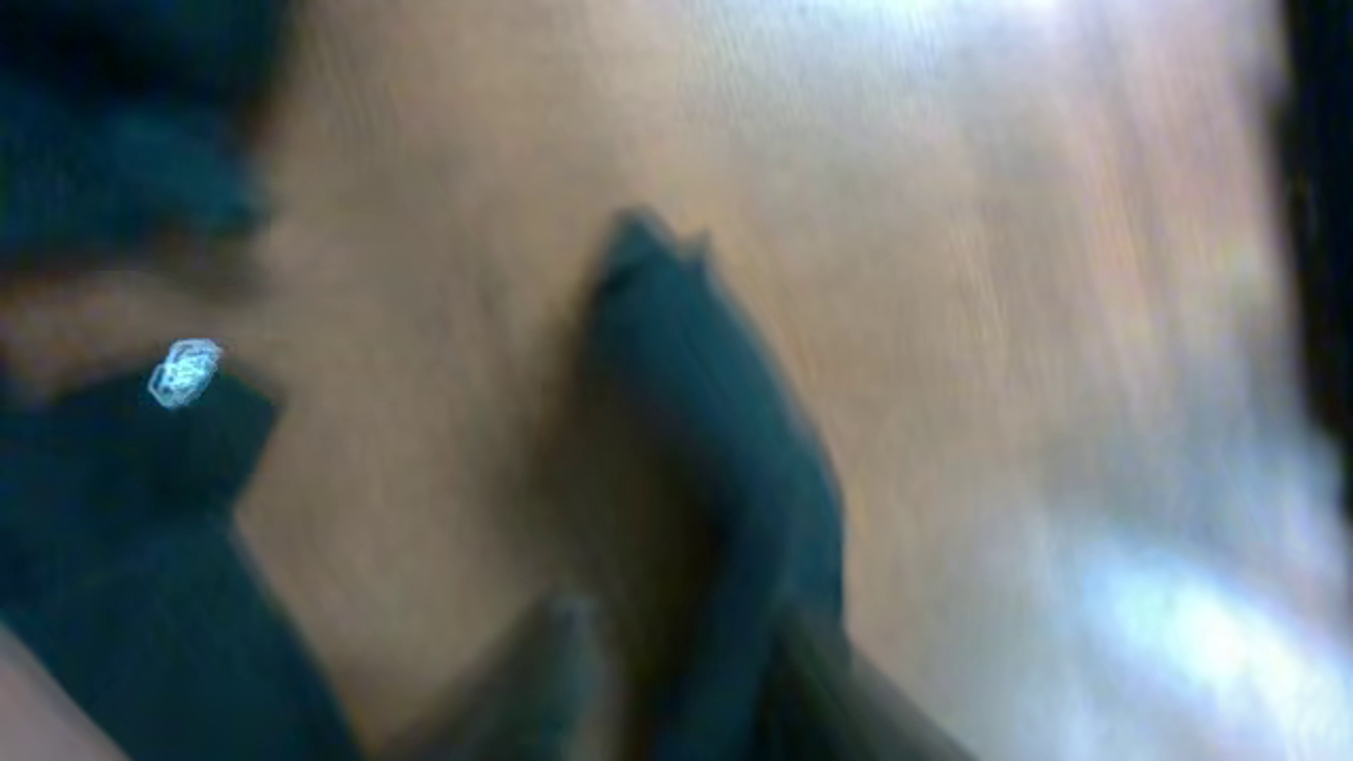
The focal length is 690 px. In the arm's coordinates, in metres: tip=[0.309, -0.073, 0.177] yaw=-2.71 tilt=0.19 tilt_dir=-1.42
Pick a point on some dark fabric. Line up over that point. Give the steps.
Dark fabric: at (142, 614)
Where the gripper would land: (648, 359)
Offset right in the picture ≈ -0.198 m
Offset up in the picture ≈ -0.097 m
Picture right, in the arm's axes = (cos(yaw), sin(yaw)) = (cos(-2.71), sin(-2.71)) = (-0.908, -0.418)
Picture up, in the arm's axes = (-sin(yaw), cos(yaw)) = (0.418, -0.908)
Move = offset right * picture right + offset up * picture up = -0.198 * (-0.908, -0.418) + (-0.097) * (0.418, -0.908) = (0.139, 0.171) m
Target = tip + move = (0.309, -0.073) + (0.139, 0.171) = (0.448, 0.098) m
Length of the move = sqrt(0.139^2 + 0.171^2) = 0.220 m
Lined up already (within 0.02 m)? 0.220 >= 0.02, so no
